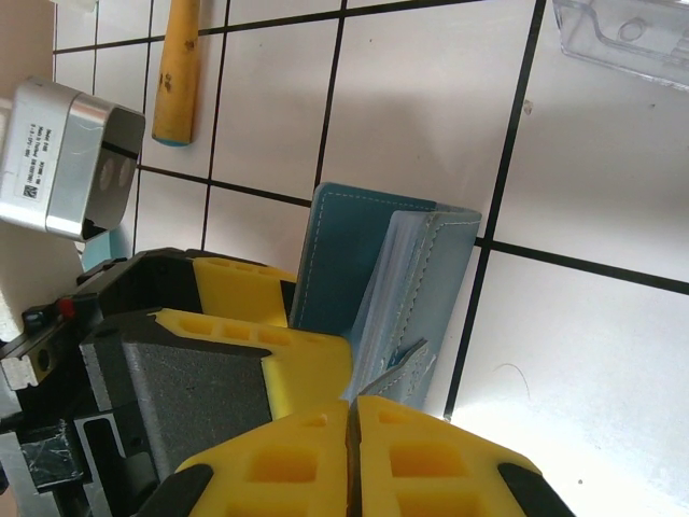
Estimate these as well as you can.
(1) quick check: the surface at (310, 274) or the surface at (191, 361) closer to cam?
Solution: The surface at (191, 361).
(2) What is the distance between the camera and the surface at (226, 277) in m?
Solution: Roughly 0.190 m.
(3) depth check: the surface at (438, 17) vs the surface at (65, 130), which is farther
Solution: The surface at (438, 17).
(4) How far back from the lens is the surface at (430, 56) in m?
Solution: Roughly 0.190 m.
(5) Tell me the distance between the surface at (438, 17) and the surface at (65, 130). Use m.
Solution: Roughly 0.156 m.
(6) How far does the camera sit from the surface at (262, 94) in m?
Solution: Roughly 0.259 m.
